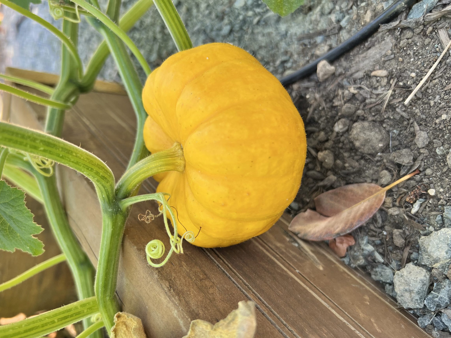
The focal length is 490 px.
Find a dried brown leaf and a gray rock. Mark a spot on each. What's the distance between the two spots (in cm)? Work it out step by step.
Dried brown leaf: pixel (341, 210), depth ≈ 40.1 cm
Gray rock: pixel (411, 286), depth ≈ 36.0 cm
Offset in the image plane ≈ 6.7 cm
Depth offset = 40.1 - 36.0 = 4.1 cm
Total distance = sqrt(offset in the image plane^2 + depth offset^2) = sqrt(6.7^2 + 4.1^2) = 7.9 cm
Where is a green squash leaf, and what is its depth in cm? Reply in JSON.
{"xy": [7, 220], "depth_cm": 33.5}
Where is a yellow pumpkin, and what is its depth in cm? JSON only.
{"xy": [224, 142], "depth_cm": 31.5}
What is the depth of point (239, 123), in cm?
31.5
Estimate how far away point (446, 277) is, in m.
0.35
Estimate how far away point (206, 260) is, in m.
0.37
